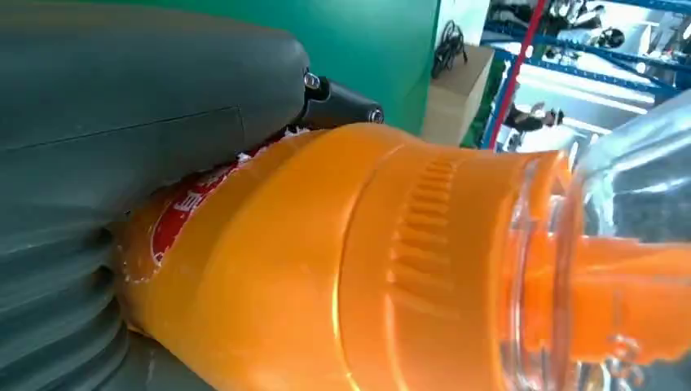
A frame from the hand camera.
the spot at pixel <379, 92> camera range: 25.9 in.
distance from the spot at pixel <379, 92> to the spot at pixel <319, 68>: 8.9 in.
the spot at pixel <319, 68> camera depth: 18.0 in.
